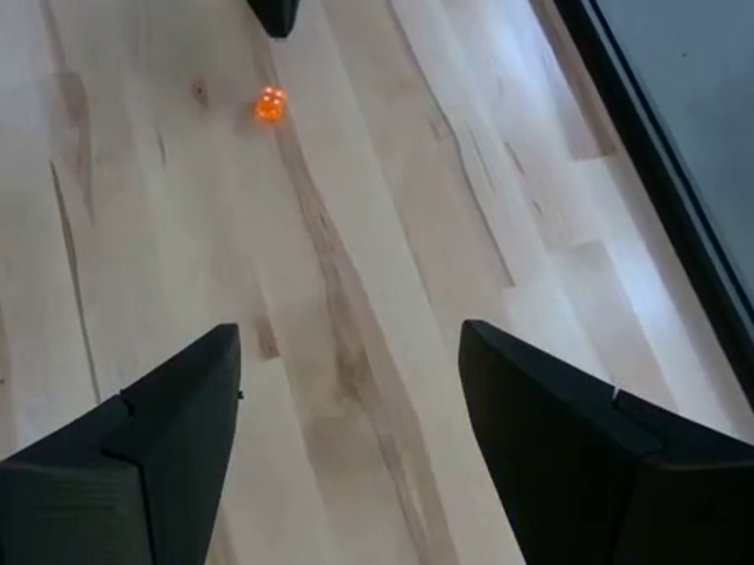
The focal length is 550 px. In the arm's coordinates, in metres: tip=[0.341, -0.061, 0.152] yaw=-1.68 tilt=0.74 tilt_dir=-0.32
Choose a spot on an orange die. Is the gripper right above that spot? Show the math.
Orange die: pixel (271, 99)
Where the gripper would land: (270, 421)
Offset right in the image ≈ -0.006 m
Offset up in the image ≈ 0.173 m
Image right, in the arm's axes = (cos(yaw), sin(yaw)) = (cos(-1.68), sin(-1.68)) = (-0.109, -0.994)
Image up, in the arm's axes = (-sin(yaw), cos(yaw)) = (0.994, -0.109)
Move = offset right × image right + offset up × image up = -0.006 × (-0.109, -0.994) + 0.173 × (0.994, -0.109) = (0.173, -0.013) m
Goal = tip + move = (0.341, -0.061) + (0.173, -0.013) = (0.514, -0.074) m
Distance to move = √(0.173² + (-0.013)²) = 0.173 m
Lined up (within 0.02 m)? 0.173 ≥ 0.02, so no
